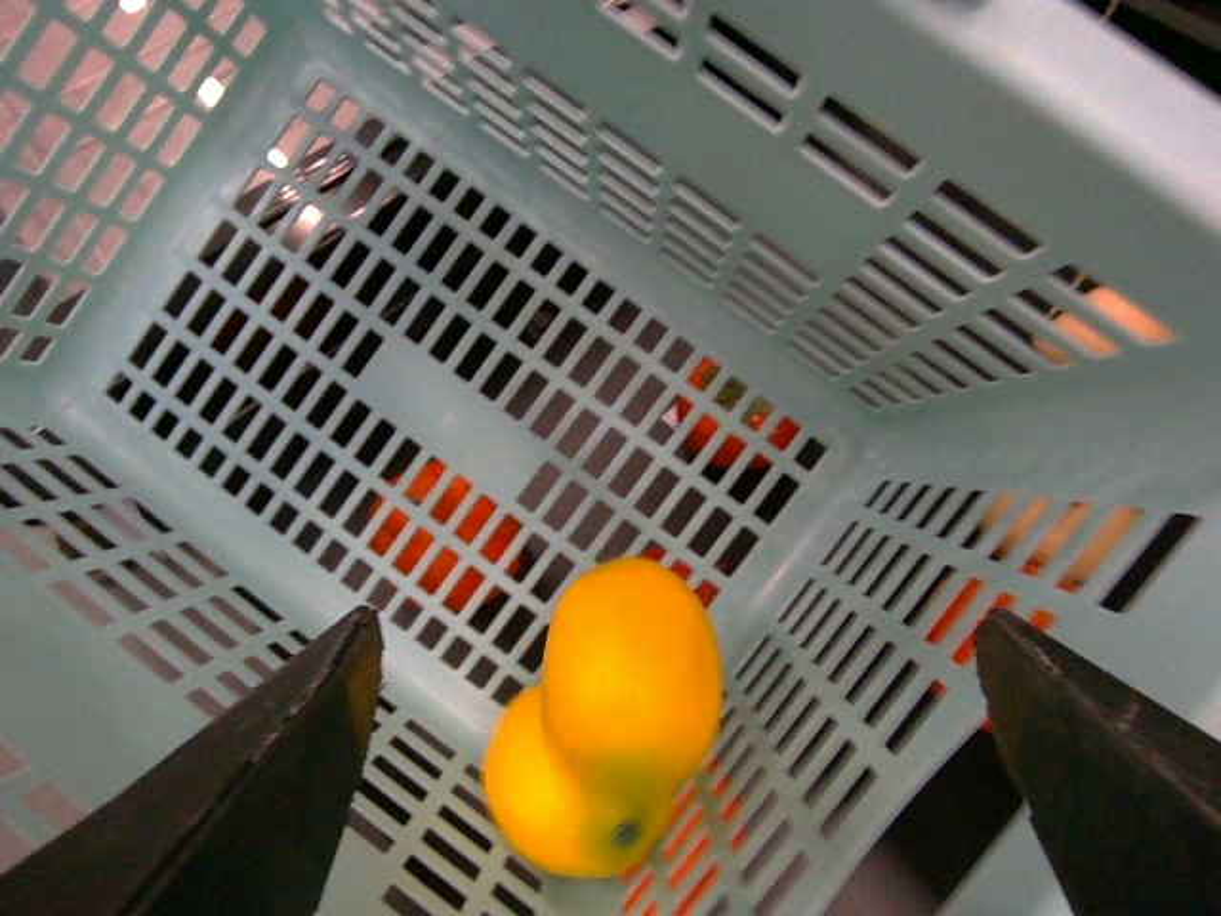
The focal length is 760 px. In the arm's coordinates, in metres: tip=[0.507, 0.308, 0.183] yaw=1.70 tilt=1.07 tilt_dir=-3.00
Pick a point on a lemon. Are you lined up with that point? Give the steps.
Lemon: at (579, 831)
Spot straight below the gripper: (633, 805)
Offset right in the picture ≈ -0.018 m
Offset up in the picture ≈ -0.007 m
Picture right, in the arm's axes = (cos(yaw), sin(yaw)) = (cos(1.70), sin(1.70)) = (-0.129, 0.992)
Picture up, in the arm's axes = (-sin(yaw), cos(yaw)) = (-0.992, -0.129)
Move = offset right × picture right + offset up × picture up = -0.018 × (-0.129, 0.992) + (-0.007) × (-0.992, -0.129) = (0.009, -0.017) m
Goal = tip + move = (0.507, 0.308) + (0.009, -0.017) = (0.516, 0.291) m
Distance to move = √(0.009² + (-0.017)²) = 0.019 m
Lined up (within 0.02 m)? 0.019 < 0.02, so yes
